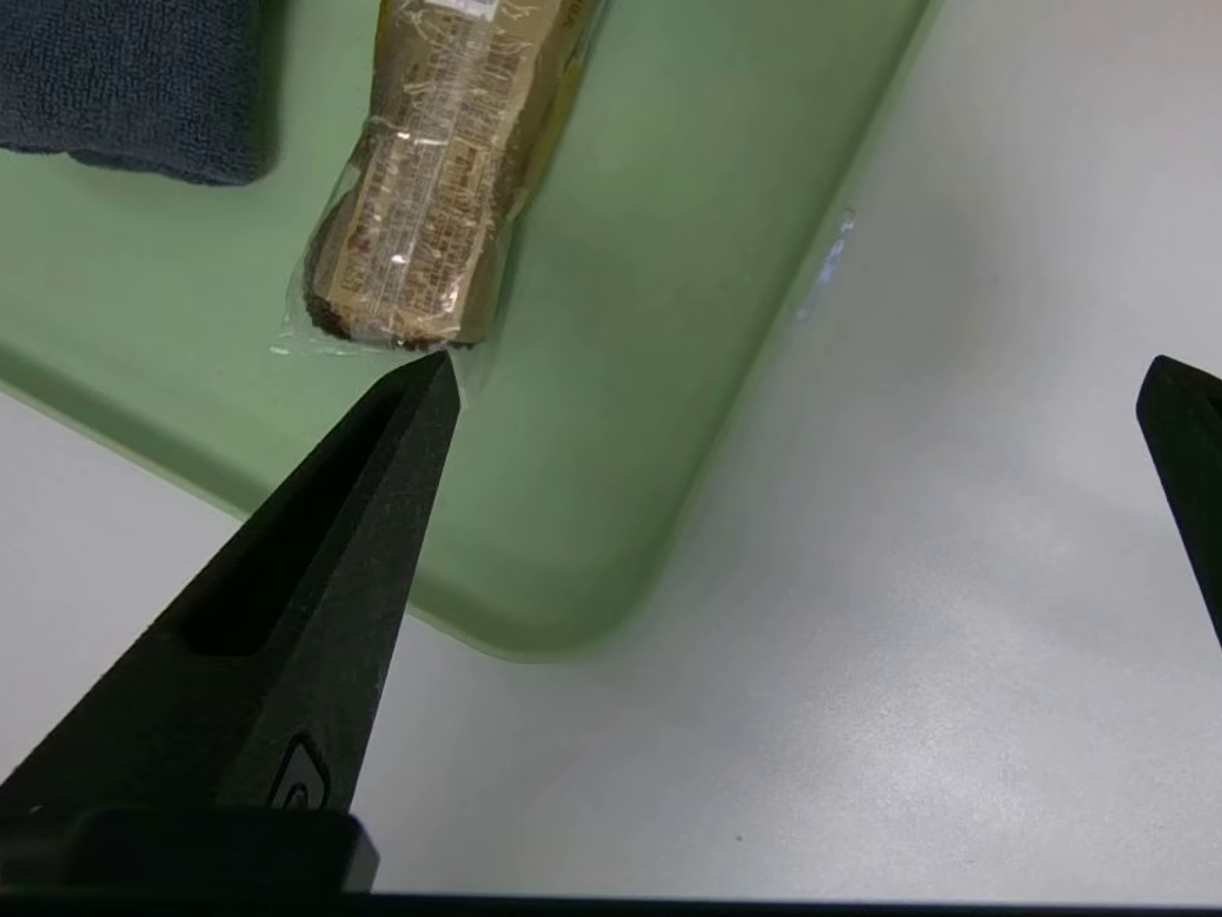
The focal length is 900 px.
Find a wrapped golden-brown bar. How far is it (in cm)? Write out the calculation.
Position in the image: (441, 158)
Endpoints: (370, 96), (552, 155)
Size in pixels = sqrt((552 - 370)^2 + (155 - 96)^2) = 191 px
True size: about 4.3 cm
Depth = focal length * true size / size in pixels = 900 * 4.3 / 191 = 20.3 cm
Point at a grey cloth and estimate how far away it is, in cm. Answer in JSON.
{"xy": [118, 47], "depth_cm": 19.9}
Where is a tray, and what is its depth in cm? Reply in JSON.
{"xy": [681, 268], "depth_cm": 23.1}
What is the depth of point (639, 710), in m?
0.234
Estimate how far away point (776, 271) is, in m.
0.228
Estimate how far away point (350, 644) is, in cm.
8.3
